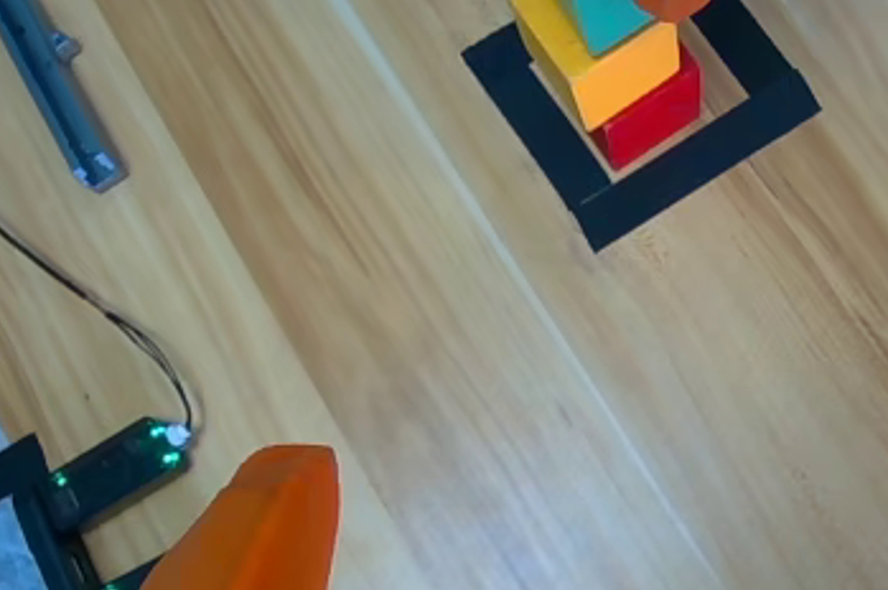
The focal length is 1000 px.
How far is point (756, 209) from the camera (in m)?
0.38
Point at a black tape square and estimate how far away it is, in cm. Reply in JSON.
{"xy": [540, 143], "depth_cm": 39.0}
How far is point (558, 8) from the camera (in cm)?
31.6
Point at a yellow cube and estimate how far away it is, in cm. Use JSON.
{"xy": [591, 67], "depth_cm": 31.5}
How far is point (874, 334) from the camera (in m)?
0.36
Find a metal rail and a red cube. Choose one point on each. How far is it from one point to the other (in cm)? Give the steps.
Metal rail: at (3, 6), depth: about 41.2 cm
Red cube: at (657, 118), depth: about 36.5 cm
Difference across the image: about 27.7 cm
Depth difference = 41.2 - 36.5 = 4.7 cm
Straight-line distance = sqrt(difference across the image^2 + depth difference^2) = sqrt(27.7^2 + 4.7^2) = 28.1 cm
